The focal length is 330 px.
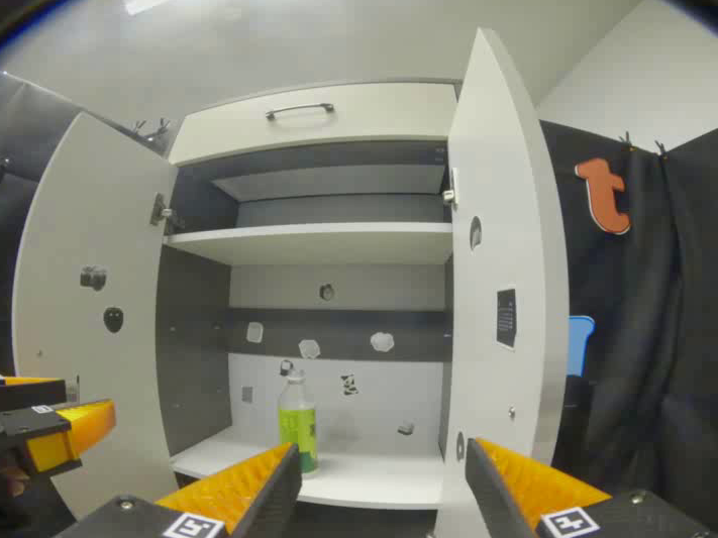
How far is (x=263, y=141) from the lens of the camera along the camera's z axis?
0.483m

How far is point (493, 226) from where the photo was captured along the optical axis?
239 millimetres

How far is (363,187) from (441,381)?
1.694 ft

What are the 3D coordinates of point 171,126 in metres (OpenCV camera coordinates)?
(-0.686, -0.618, 0.937)

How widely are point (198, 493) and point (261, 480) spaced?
26 millimetres

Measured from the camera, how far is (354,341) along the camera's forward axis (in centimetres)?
71.0

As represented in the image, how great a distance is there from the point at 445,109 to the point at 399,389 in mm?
644

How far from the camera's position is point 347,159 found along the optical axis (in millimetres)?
546

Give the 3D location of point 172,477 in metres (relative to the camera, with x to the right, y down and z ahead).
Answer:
(-0.357, 0.410, 0.399)

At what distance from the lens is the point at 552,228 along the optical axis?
0.490 feet

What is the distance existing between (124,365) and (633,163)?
1.441m

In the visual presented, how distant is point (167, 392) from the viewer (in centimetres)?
46.7

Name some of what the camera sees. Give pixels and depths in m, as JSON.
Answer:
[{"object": "green label", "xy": [298, 421], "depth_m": 0.490}]

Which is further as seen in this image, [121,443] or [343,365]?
[343,365]

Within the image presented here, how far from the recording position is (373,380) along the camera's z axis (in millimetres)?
689

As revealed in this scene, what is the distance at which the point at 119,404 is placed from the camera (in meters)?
0.333

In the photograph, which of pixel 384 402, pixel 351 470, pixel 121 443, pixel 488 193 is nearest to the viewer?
pixel 488 193

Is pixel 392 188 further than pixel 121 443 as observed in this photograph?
Yes
